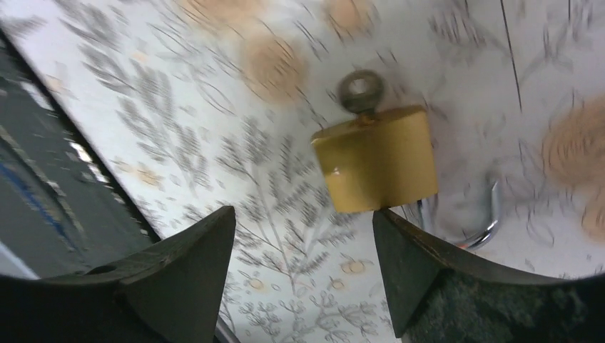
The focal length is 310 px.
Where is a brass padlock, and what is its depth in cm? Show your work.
Location: (374, 168)
Endpoints: (359, 72), (382, 207)
Size in pixels = sqrt((382 - 359)^2 + (207 - 72)^2) = 137 px
True size ≈ 5.8 cm
Depth = focal length * true size / size in pixels = 310 * 5.8 / 137 = 13.1 cm
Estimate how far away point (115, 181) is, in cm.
18.1
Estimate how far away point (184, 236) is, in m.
0.10
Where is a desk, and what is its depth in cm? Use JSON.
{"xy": [215, 143], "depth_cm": 15.7}
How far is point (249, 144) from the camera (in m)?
0.15
